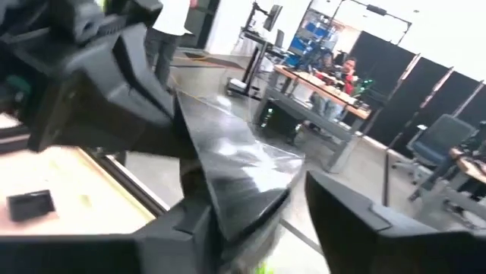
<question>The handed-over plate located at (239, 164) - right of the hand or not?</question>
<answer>no</answer>
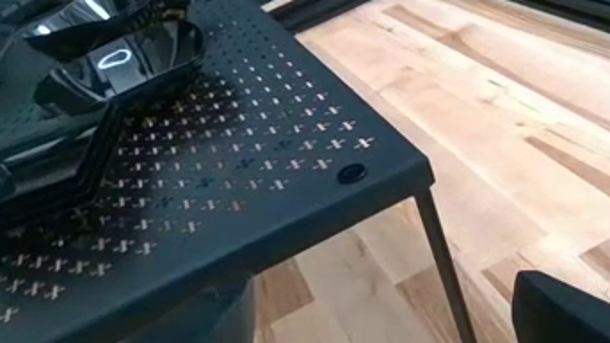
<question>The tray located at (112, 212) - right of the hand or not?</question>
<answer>no</answer>
